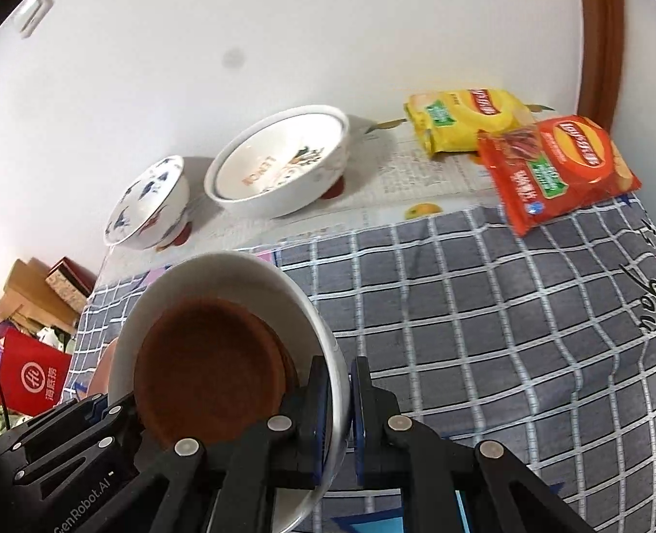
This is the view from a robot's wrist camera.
<question>depth of the spot at (172,93)</question>
<answer>35.8 cm</answer>
<question>How much more remote from the camera is the spot at (484,209) than the spot at (512,287)?</question>
<answer>4.4 cm</answer>
<question>How far is the spot at (573,175) from me, looking through this camera?</question>
<answer>20.7 cm</answer>
<question>Say whether the spot at (350,293) sits closer to the lens than the spot at (427,434) does. (Y/N)</question>
<answer>N</answer>
<question>What depth would a depth sensor at the camera report for the spot at (463,243)?</question>
<answer>26.1 cm</answer>
<question>Checking: how far is the spot at (172,93) from the spot at (463,243)?</question>
<answer>45.2 cm</answer>
